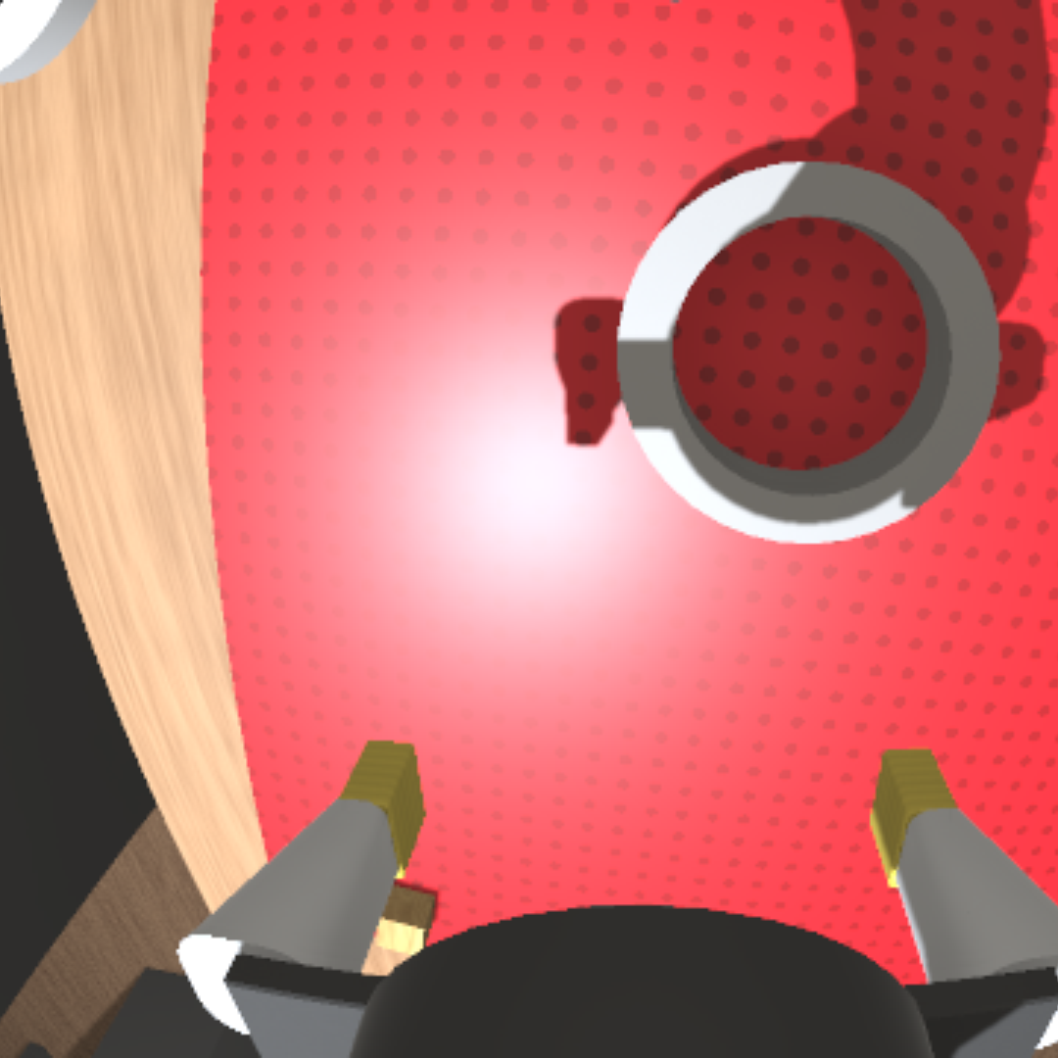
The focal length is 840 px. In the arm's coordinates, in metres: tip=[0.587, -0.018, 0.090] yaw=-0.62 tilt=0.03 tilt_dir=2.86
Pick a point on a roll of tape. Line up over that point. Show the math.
Roll of tape: pixel (903, 448)
Where the gripper would land: (663, 542)
Error right in the image ≈ 0.068 m
Error up in the image ≈ 0.037 m
Image right, in the arm's axes = (cos(yaw), sin(yaw)) = (cos(-0.62), sin(-0.62)) = (0.814, -0.581)
Image up, in the arm's axes = (-sin(yaw), cos(yaw)) = (0.581, 0.814)
Move = error right × image right + error up × image up = 0.068 × (0.814, -0.581) + 0.037 × (0.581, 0.814) = (0.077, -0.009) m
New position = tip + move = (0.587, -0.018) + (0.077, -0.009) = (0.664, -0.027) m
Length of the move = √(0.077² + (-0.009)²) = 0.078 m
Lined up already (within 0.02 m)? 0.078 ≥ 0.02, so no
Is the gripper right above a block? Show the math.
Block: pixel (407, 921)
Where the gripper would land: (663, 542)
Error right in the image ≈ -0.100 m
Error up in the image ≈ -0.164 m
Image right, in the arm's axes = (cos(yaw), sin(yaw)) = (cos(-0.62), sin(-0.62)) = (0.814, -0.581)
Image up, in the arm's axes = (-sin(yaw), cos(yaw)) = (0.581, 0.814)
Move = error right × image right + error up × image up = -0.100 × (0.814, -0.581) + (-0.164) × (0.581, 0.814) = (-0.177, -0.075) m
New position = tip + move = (0.587, -0.018) + (-0.177, -0.075) = (0.410, -0.093) m
Length of the move = √((-0.177)² + (-0.075)²) = 0.192 m
Lined up (within 0.02 m)? 0.192 ≥ 0.02, so no
